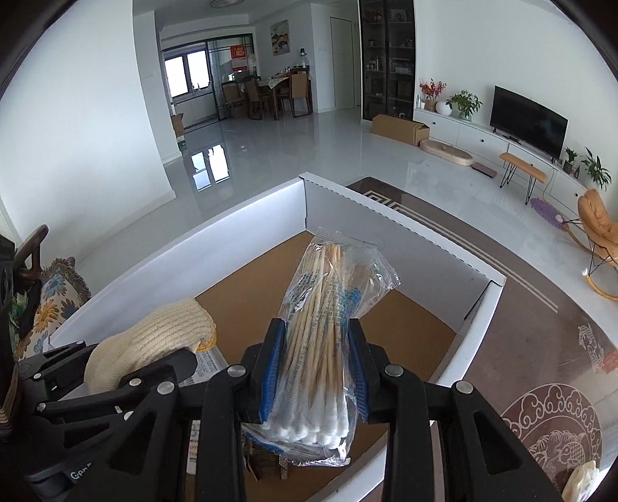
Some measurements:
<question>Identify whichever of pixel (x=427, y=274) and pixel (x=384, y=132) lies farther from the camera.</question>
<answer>pixel (x=384, y=132)</answer>
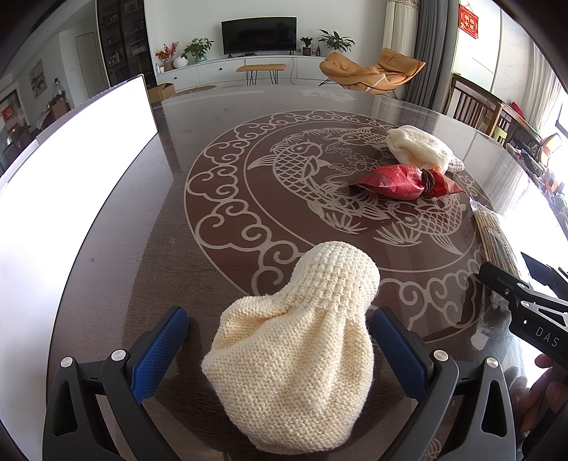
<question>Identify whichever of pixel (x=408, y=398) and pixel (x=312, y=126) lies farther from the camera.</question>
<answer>pixel (x=312, y=126)</answer>
